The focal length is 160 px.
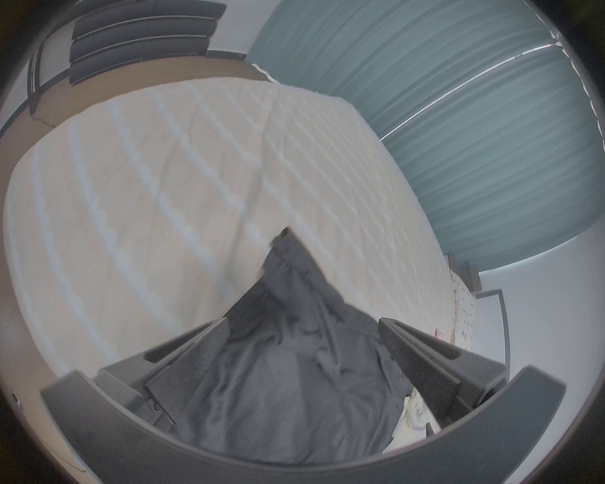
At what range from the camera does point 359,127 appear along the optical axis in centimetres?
70.8

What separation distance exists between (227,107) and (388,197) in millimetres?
576

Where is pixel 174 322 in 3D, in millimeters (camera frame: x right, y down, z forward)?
(-128, 81, 127)

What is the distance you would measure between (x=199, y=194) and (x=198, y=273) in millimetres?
99

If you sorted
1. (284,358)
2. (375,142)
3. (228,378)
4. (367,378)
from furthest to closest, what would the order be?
(375,142)
(367,378)
(284,358)
(228,378)

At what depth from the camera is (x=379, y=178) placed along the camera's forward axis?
576 mm

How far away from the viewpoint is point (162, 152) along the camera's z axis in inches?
6.43

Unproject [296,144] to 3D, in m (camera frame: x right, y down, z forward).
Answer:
(-0.011, -0.219, 0.334)

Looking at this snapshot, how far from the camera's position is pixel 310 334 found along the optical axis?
0.203 metres

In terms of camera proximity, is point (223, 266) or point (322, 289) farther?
point (322, 289)

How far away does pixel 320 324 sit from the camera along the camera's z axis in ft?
0.708

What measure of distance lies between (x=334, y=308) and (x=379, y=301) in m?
0.155

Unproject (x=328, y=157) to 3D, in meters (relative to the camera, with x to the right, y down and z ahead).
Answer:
(0.070, -0.219, 0.393)

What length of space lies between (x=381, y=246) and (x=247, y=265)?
346mm

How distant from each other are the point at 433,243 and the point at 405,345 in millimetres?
1180

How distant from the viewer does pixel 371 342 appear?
10.30 inches

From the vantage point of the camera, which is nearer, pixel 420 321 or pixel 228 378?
pixel 228 378

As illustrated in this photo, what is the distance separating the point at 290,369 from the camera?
170 mm

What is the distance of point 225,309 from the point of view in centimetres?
16.2

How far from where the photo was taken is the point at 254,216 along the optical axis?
0.721ft

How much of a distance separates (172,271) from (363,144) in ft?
2.511

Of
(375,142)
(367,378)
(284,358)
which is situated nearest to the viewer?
(284,358)

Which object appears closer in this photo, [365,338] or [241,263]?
[241,263]
